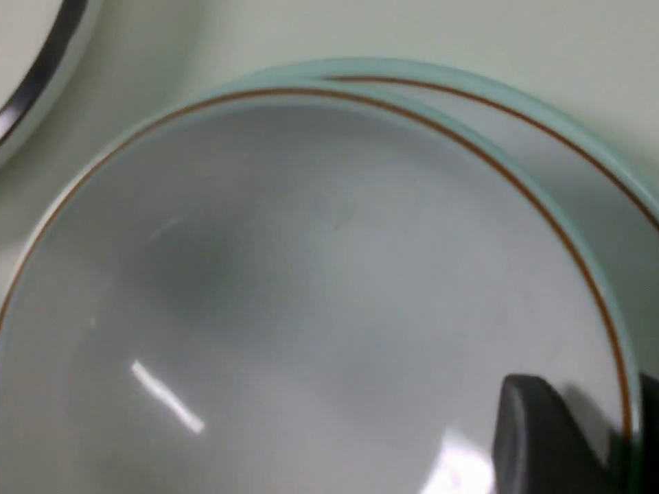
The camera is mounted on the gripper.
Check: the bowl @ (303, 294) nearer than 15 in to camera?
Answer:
Yes.
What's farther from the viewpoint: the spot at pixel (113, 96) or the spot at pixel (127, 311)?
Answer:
The spot at pixel (113, 96).
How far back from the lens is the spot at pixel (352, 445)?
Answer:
6.3 in.
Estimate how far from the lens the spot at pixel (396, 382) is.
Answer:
6.1 in.
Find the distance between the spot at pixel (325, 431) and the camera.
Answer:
6.3 in.
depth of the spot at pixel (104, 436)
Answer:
6.5 in.
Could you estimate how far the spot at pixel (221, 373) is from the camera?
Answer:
6.6 in.
